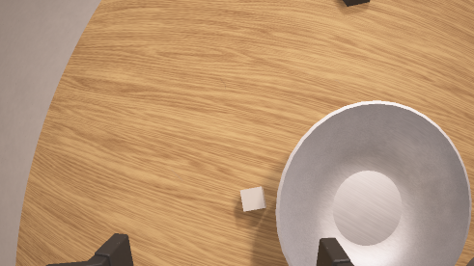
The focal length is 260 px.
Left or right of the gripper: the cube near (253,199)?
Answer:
right
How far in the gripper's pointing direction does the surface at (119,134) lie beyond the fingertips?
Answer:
approximately 22.2 cm
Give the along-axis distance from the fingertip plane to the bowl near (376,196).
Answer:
approximately 14.6 cm
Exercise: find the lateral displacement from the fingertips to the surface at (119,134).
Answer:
15.7 cm left
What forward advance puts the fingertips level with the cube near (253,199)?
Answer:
approximately 14.9 cm
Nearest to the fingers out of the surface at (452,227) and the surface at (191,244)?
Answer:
the surface at (191,244)
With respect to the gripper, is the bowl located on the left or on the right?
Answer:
right
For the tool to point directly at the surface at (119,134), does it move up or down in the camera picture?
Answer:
up
